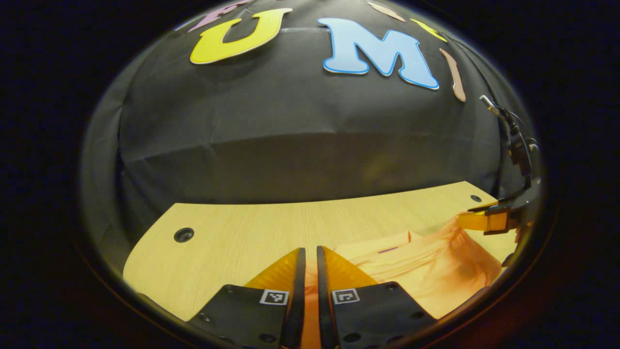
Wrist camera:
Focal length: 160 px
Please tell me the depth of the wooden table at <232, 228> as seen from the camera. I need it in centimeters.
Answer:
Approximately 27.0 centimeters.
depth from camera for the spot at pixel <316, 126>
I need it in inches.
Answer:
Approximately 11.9 inches.
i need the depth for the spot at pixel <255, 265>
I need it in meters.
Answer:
Approximately 0.188 meters.
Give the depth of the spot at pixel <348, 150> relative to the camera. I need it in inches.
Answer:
Approximately 12.9 inches.
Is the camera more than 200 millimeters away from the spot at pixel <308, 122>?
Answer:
Yes.
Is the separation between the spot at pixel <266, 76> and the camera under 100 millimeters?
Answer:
No.
